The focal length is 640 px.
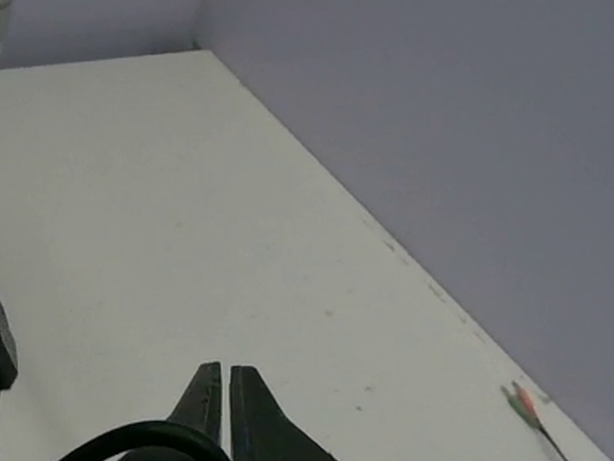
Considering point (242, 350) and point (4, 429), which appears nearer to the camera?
point (4, 429)

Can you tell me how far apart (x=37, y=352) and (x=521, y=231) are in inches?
18.47

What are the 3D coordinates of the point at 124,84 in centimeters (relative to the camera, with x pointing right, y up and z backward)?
(-23.5, 18.8, -80.6)

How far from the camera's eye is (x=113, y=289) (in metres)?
0.564

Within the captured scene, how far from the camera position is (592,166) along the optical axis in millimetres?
592

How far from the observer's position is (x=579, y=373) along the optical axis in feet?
2.104

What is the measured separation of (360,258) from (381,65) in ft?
0.710

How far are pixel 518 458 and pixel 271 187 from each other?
1.272 ft

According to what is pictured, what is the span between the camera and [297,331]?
0.609 m

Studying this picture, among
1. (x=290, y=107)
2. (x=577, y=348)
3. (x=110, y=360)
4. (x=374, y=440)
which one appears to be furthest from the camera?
(x=290, y=107)

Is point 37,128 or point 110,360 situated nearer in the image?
point 110,360

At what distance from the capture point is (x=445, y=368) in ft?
2.123

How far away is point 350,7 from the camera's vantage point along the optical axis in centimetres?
74.4

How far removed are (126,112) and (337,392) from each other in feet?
1.402

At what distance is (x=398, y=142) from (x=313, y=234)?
0.463 ft

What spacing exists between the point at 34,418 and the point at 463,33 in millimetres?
528

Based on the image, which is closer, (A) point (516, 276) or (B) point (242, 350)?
(B) point (242, 350)

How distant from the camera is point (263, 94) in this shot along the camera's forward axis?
0.883 m

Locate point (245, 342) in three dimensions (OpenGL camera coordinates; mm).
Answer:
(-57, -103, -576)

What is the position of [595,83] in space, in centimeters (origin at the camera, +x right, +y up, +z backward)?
(24.3, 12.4, -57.6)

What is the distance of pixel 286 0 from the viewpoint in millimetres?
814

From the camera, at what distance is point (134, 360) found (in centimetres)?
51.9

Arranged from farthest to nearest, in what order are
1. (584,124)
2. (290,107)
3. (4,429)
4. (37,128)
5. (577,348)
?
(290,107) → (37,128) → (577,348) → (584,124) → (4,429)
